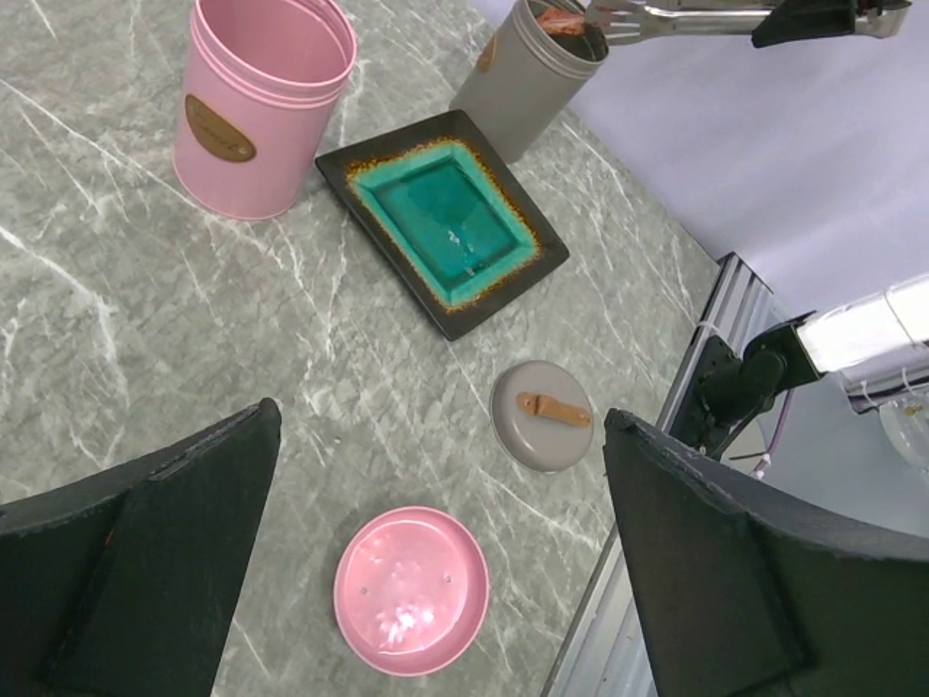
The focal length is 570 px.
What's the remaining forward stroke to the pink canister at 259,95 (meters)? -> About 0.273m.
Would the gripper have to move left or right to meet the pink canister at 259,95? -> Left.
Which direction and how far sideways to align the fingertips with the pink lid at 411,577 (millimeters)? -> 33mm to the left.
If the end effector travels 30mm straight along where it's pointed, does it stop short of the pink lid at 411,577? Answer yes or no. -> Yes.
